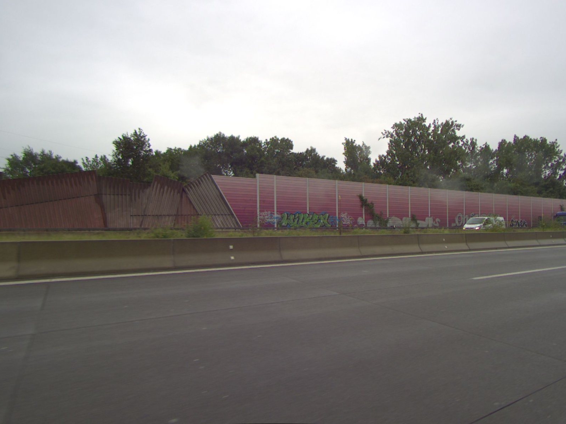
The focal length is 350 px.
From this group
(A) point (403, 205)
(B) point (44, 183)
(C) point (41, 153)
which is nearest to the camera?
(B) point (44, 183)

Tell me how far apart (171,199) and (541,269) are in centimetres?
2706

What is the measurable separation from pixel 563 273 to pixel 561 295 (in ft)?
11.6

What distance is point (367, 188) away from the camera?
140ft

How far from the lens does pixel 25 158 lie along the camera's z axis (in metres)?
65.0

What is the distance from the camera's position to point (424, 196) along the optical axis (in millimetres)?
47780

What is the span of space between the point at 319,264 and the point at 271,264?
4.69 ft

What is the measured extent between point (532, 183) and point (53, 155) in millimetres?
101236

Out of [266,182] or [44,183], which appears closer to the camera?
[44,183]

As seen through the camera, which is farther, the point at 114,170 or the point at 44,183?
the point at 114,170

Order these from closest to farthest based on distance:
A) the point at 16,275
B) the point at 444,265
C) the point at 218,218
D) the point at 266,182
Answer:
1. the point at 16,275
2. the point at 444,265
3. the point at 218,218
4. the point at 266,182

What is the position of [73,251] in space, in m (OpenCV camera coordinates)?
(-5.18, 0.93, 8.53)

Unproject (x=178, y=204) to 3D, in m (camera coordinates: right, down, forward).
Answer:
(-9.43, -0.66, 31.22)

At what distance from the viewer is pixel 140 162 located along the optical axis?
35.2 metres

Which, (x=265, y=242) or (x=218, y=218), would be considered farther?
(x=218, y=218)

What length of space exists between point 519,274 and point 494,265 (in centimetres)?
170

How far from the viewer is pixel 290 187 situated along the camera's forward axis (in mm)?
37101

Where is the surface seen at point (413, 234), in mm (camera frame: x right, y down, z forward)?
(5673, 941, 15253)

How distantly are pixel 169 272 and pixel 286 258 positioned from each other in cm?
409

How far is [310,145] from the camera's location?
7487 cm

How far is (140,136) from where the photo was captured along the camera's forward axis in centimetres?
3647

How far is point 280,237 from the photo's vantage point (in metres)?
11.7

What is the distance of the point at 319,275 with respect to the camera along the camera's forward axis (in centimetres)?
844
